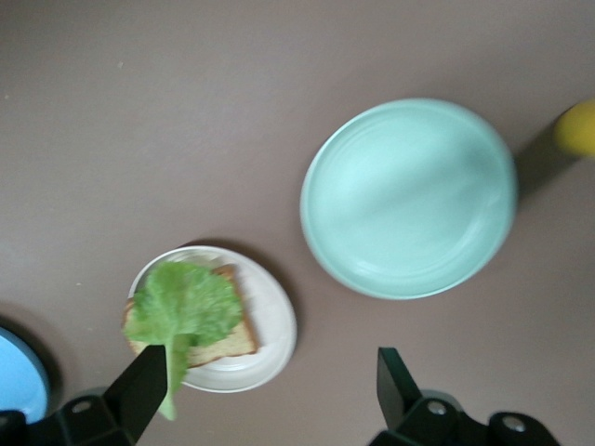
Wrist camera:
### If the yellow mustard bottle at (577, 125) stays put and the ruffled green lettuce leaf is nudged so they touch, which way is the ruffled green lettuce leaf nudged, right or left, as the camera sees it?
right

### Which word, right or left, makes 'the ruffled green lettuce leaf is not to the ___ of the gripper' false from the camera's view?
left

